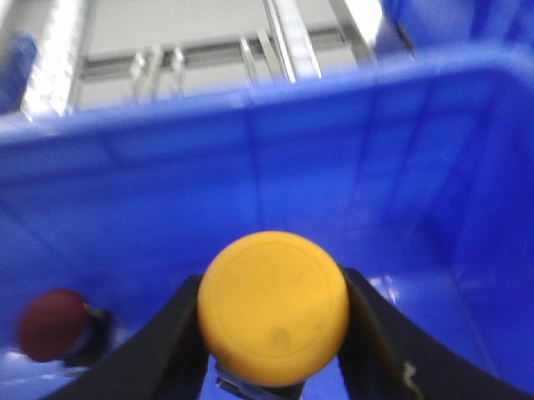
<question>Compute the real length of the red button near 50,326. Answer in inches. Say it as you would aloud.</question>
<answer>two inches</answer>
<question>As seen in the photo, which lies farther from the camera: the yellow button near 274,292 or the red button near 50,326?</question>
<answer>the red button</answer>
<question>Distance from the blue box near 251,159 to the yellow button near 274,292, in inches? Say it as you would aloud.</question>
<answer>five inches</answer>
